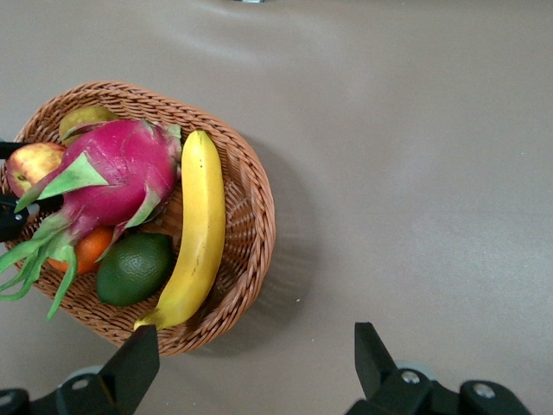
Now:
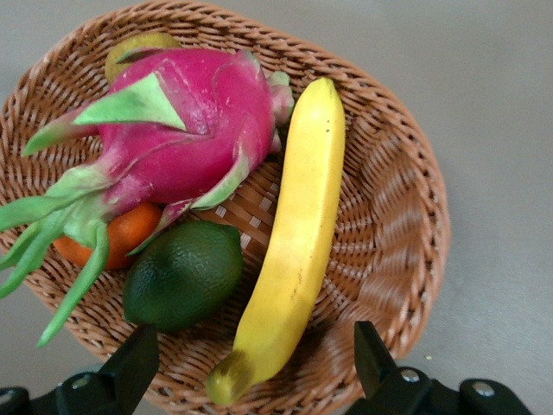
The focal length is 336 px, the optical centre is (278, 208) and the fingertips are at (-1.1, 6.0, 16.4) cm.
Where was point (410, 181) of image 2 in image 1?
[254, 193]
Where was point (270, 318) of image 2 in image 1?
[177, 288]
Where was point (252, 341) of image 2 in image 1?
[165, 302]
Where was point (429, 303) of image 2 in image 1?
[262, 267]
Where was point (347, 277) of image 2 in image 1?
[240, 255]
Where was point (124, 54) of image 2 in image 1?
[69, 131]
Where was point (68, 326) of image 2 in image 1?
[66, 310]
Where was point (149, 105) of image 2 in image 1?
[81, 177]
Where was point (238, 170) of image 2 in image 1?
[148, 201]
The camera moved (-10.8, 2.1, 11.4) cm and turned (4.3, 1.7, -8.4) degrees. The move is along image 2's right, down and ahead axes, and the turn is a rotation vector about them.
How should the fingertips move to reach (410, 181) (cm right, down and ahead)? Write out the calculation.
Match in image 1: (254, 193)
Lens distortion: small
Without the rotation = (254, 193) rotated by (-4.3, -1.7, 8.4) degrees = (245, 214)
Parallax in x = 245 - 410 = -165 px
Pixels from centre = 245 - 278 = -33 px
Depth = (focal length × move right - pixels from centre × move ahead) / parallax = (336 × (-10.8) - (-33) × 11.4) / (-165) = (-3628.8 - (-376.2)) / (-165) = -3252.6 / (-165) = 19.7 cm
Right of the camera = (x - centre x) × depth / focal length = (410 - 278) × 19.7 / 336 = 7.7 cm
Down from the camera = (y - centre y) × depth / focal length = (181 - 208) × 19.7 / 336 = -1.6 cm
From the fingertips = (right, down, depth) - fingertips = (7.7, -1.6, 19.7) - (-1.1, 6.0, 16.4) = (8.8, -7.6, 3.3) cm
Between the fingers? no
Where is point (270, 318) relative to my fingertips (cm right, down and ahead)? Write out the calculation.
Match in image 1: (177, 288)
Lens distortion: small
Without the rotation = (177, 288) rotated by (-4.3, -1.7, 8.4) degrees = (151, 299)
Parallax in x = 151 - 270 = -119 px
Pixels from centre = 151 - 278 = -127 px
Depth = (focal length × move right - pixels from centre × move ahead) / parallax = (336 × (-10.8) - (-127) × 11.4) / (-119) = (-3628.8 - (-1447.8)) / (-119) = -2181 / (-119) = 18.3 cm
Right of the camera = (x - centre x) × depth / focal length = (270 - 278) × 18.3 / 336 = -0.4 cm
Down from the camera = (y - centre y) × depth / focal length = (318 - 208) × 18.3 / 336 = 6.0 cm
From the fingertips = (right, down, depth) - fingertips = (-0.4, 6.0, 18.3) - (-1.1, 6.0, 16.4) = (0.7, 0.0, 1.9) cm
Between the fingers? no
